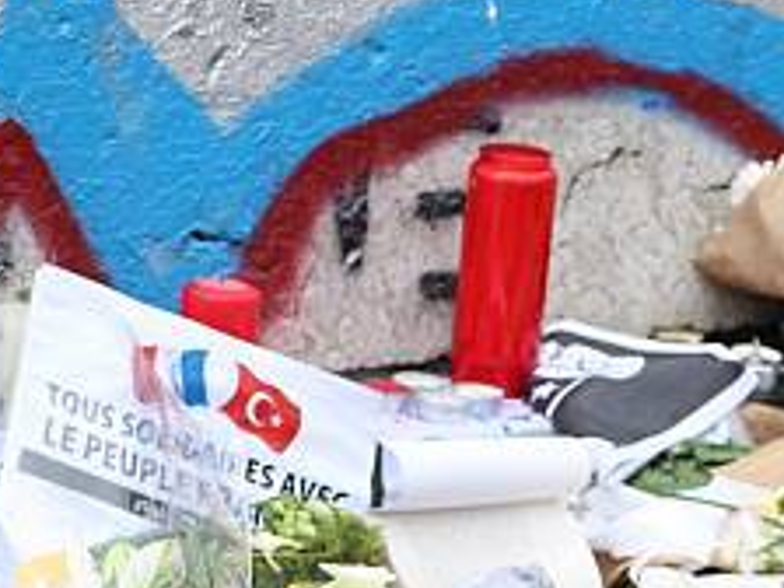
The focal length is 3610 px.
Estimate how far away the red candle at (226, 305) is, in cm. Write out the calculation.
Edges: (182, 289), (263, 317)
True size ≈ 12.7 cm
Size in the image = √((263 - 182)² + (317 - 289)²) = 86 px
Distance from the camera = focal length × true size / size in the image = 3610 × 12.7 / 86 = 533.1 cm
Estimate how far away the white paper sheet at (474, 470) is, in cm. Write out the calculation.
Edges: (379, 476), (596, 471)
True size ≈ 30.3 cm
Size in the image = √((596 - 379)² + (476 - 471)²) = 217 px
Distance from the camera = focal length × true size / size in the image = 3610 × 30.3 / 217 = 504.1 cm
